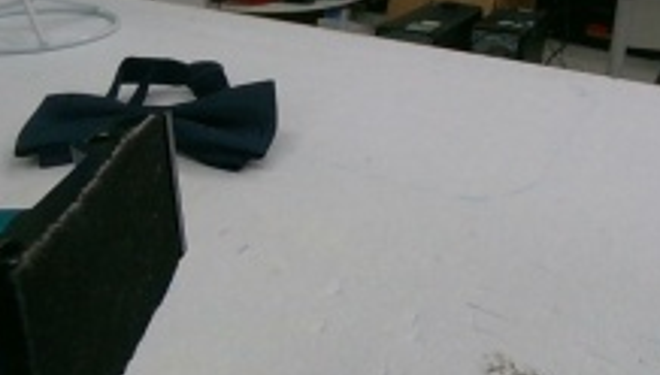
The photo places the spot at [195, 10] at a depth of 0.59 m.
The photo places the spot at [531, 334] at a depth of 0.20 m.
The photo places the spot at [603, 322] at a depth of 0.20 m.
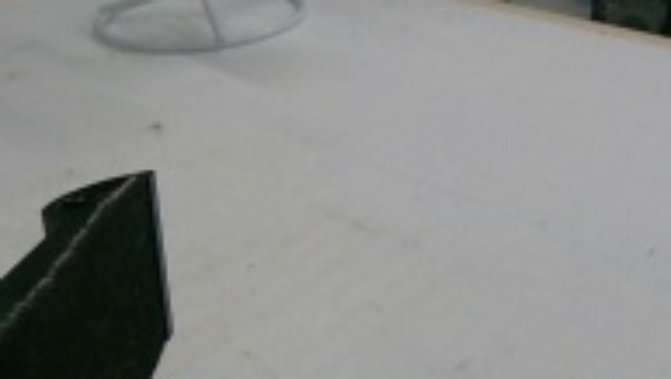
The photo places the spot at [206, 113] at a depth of 0.37 m.
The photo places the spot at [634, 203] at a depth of 0.27 m.
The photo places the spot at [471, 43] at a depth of 0.44 m.
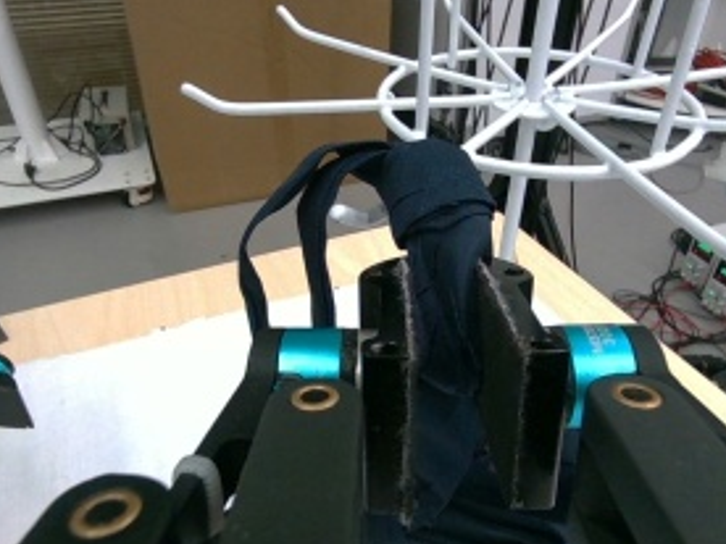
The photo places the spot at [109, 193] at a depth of 1.96 m.
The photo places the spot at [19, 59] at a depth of 1.69 m.
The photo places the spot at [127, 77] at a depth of 2.10 m.
